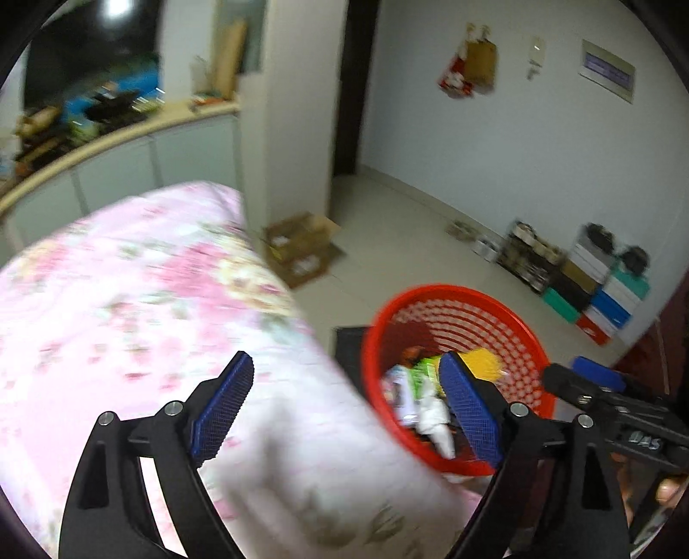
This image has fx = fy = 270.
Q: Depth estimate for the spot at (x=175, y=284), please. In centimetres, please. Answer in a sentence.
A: The depth of the spot at (x=175, y=284) is 21.1 cm.
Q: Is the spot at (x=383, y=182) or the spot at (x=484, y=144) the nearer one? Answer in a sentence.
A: Between the spot at (x=383, y=182) and the spot at (x=484, y=144), the lens is nearest to the spot at (x=484, y=144).
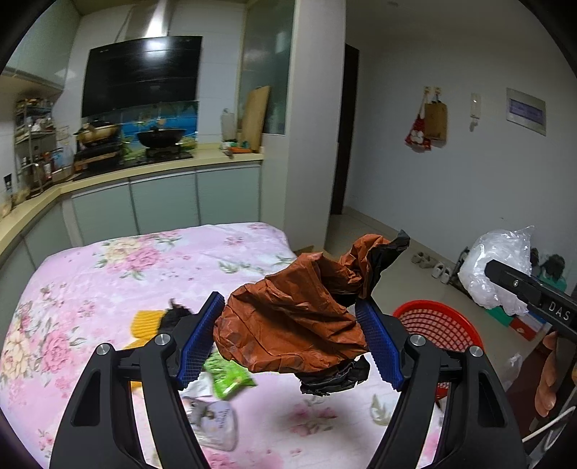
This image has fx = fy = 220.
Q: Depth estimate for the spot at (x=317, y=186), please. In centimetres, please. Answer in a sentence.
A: The depth of the spot at (x=317, y=186) is 117.6 cm.
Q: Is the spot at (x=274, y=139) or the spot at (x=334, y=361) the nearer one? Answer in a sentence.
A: Between the spot at (x=274, y=139) and the spot at (x=334, y=361), the lens is nearest to the spot at (x=334, y=361).
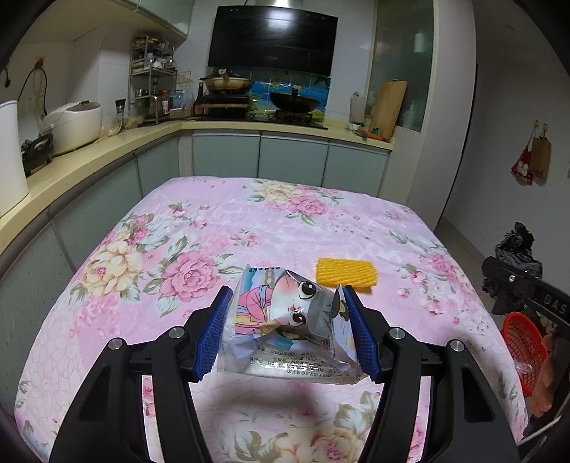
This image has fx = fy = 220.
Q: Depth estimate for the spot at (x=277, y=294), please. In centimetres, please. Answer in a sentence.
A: The depth of the spot at (x=277, y=294) is 9.3 cm.
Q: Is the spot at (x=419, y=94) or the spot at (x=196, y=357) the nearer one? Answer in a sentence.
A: Between the spot at (x=419, y=94) and the spot at (x=196, y=357), the lens is nearest to the spot at (x=196, y=357).
